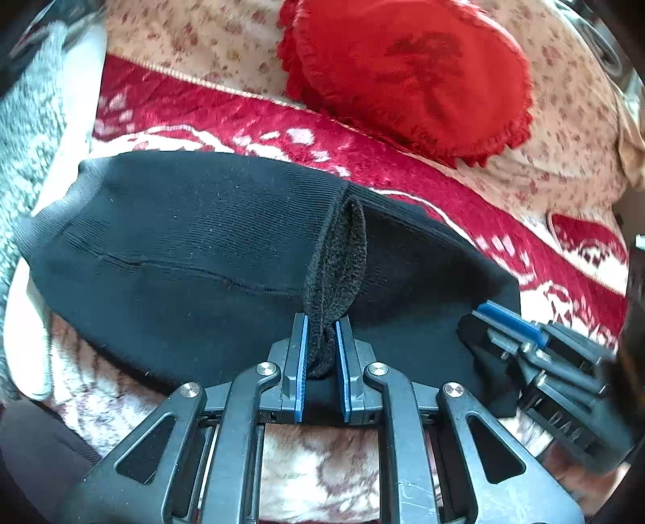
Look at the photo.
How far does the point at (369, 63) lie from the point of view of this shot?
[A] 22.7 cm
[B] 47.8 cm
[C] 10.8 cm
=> [A]
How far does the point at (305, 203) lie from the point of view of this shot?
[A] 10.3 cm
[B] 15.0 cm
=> [B]
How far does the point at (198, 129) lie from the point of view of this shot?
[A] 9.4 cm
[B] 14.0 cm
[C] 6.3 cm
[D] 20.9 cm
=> [D]
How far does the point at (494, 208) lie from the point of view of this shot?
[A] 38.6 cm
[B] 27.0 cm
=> [B]
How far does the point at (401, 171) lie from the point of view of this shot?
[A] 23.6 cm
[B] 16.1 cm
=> [A]
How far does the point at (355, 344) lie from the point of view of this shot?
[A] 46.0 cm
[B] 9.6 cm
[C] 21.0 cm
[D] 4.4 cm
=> [B]
